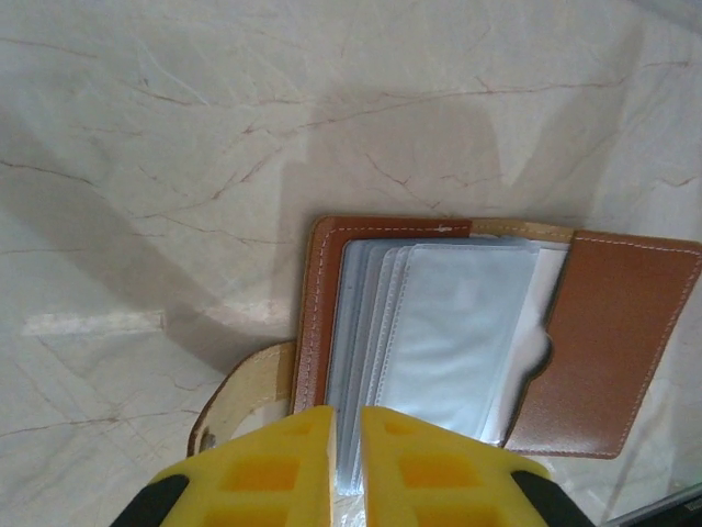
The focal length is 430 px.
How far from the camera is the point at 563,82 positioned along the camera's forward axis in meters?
0.144

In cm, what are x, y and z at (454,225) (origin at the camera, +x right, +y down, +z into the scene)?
(3.6, -1.3, 14.3)

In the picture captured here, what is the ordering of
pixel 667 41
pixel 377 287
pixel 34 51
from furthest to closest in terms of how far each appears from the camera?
pixel 667 41 > pixel 377 287 > pixel 34 51

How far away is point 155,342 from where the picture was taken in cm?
11.9

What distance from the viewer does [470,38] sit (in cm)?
12.5

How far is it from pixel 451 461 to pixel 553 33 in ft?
0.439

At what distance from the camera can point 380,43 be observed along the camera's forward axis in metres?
0.114

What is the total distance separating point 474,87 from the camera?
0.131 meters

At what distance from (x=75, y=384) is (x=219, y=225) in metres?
0.057

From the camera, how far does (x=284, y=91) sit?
109mm

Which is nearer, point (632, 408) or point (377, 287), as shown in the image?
point (377, 287)

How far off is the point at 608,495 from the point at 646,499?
0.199 ft

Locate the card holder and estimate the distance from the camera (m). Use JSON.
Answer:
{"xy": [602, 340], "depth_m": 0.173}

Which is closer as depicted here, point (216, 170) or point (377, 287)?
point (216, 170)

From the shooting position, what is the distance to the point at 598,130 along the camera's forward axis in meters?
0.159

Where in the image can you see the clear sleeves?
(462, 329)

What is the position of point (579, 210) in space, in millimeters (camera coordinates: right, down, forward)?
(94, -22, 171)

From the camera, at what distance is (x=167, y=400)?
127 mm

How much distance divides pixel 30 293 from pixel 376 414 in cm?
8.6
